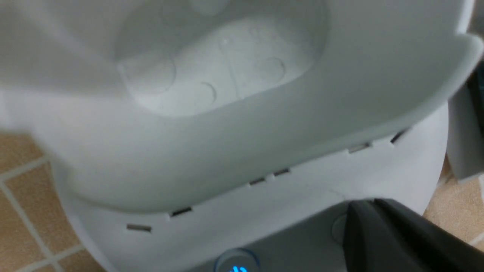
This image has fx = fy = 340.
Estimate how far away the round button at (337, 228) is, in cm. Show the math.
True size ≈ 1.0 cm
Opposite edges: (336, 243), (339, 215)
Size in the image = sqrt((339 - 336)^2 + (243 - 215)^2) = 28 px
Depth = focal length * true size / size in the image = 340 * 1.0 / 28 = 12.1 cm
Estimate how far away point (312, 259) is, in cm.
12.3
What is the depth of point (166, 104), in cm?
10.2
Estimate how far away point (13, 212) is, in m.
0.13
